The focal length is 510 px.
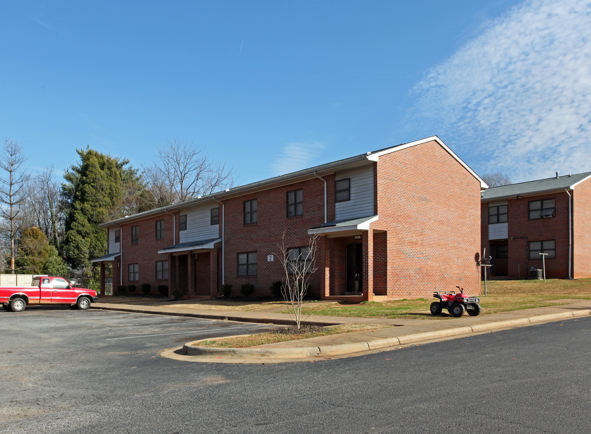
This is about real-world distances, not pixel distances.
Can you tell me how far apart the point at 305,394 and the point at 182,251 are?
2578 centimetres

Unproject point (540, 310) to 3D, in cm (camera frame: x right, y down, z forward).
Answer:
(795, 303, 1648)

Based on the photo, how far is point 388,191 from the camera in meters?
21.9

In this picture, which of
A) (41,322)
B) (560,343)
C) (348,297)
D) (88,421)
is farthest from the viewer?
(348,297)

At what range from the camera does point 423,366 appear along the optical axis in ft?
26.4

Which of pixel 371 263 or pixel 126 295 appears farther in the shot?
pixel 126 295

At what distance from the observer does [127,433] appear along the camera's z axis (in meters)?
5.01

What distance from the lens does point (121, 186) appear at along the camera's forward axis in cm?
5922

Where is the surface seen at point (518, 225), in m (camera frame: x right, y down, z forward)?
(16.08, 0.63, 36.56)

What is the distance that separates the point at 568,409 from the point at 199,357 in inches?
245

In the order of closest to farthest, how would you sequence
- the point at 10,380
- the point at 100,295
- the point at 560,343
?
the point at 10,380, the point at 560,343, the point at 100,295

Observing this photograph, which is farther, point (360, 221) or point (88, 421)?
point (360, 221)

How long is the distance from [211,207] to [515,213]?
21.9 m

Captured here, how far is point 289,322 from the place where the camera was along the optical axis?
50.3ft

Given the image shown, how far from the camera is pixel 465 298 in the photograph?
48.8ft

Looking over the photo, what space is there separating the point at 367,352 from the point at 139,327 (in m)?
8.56

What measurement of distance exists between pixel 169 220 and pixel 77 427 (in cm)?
3095

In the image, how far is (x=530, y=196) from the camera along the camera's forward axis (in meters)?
35.6

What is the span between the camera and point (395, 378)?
7.16m

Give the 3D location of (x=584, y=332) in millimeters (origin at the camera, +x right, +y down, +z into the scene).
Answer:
(6610, 2640, 11586)

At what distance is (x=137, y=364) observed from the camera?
8.91 m

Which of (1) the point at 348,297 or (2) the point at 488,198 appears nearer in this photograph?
(1) the point at 348,297

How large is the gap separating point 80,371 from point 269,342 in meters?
3.70
